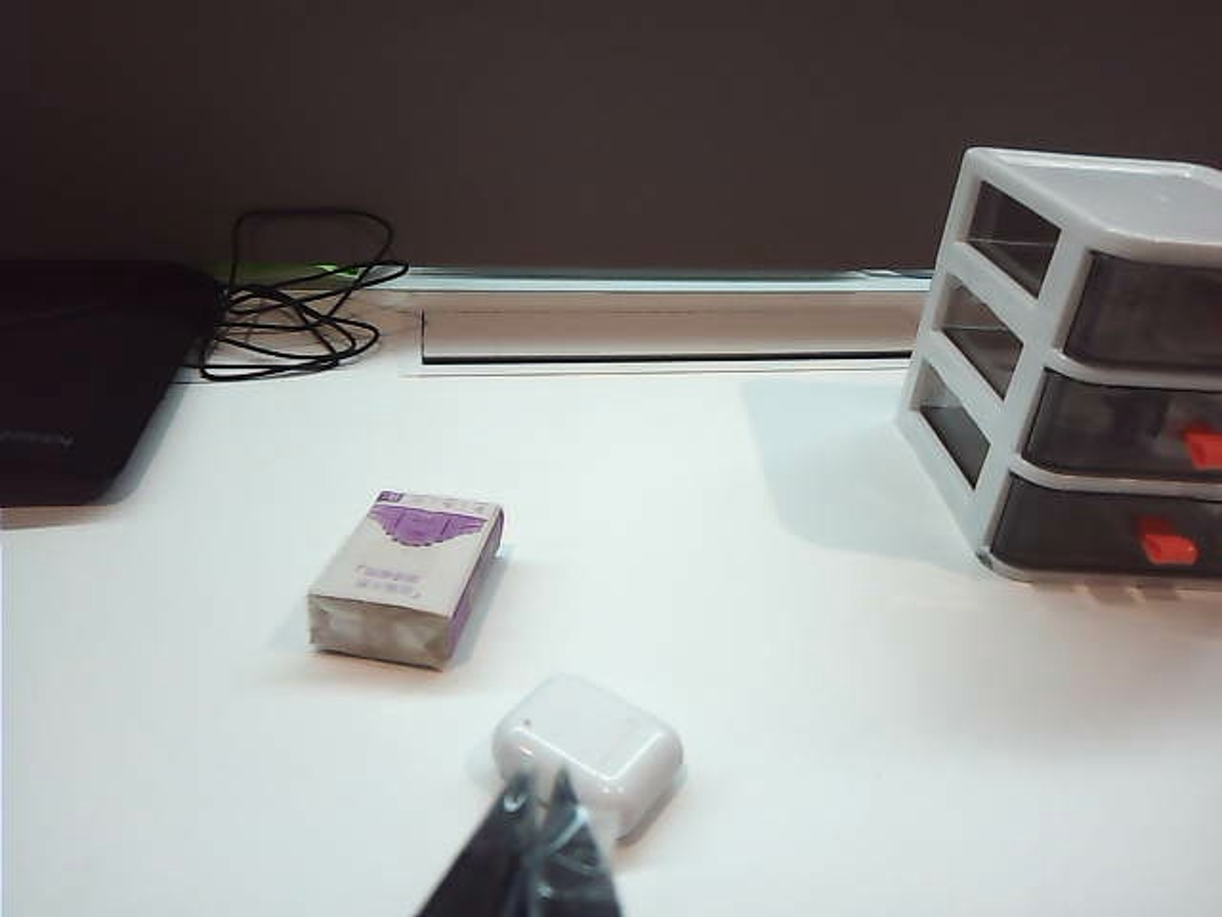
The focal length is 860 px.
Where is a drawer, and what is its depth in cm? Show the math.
Location: (1127, 423)
Opposite edges: (1121, 474), (1131, 389)
Span in the image = sqrt((1131 - 1121)^2 + (474 - 389)^2) = 86 px
Real span: about 3.8 cm
Depth = focal length * real span / span in the image = 860 * 3.8 / 86 = 38.0 cm
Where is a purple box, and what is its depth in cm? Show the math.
Location: (409, 572)
Opposite edges: (327, 564), (478, 588)
Span in the image = sqrt((478 - 327)^2 + (588 - 564)^2) = 153 px
Real span: about 5.8 cm
Depth = focal length * real span / span in the image = 860 * 5.8 / 153 = 32.6 cm
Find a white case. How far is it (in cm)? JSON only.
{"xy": [589, 747], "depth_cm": 27.1}
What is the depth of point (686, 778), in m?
0.29
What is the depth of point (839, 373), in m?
0.60
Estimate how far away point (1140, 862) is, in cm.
27.4
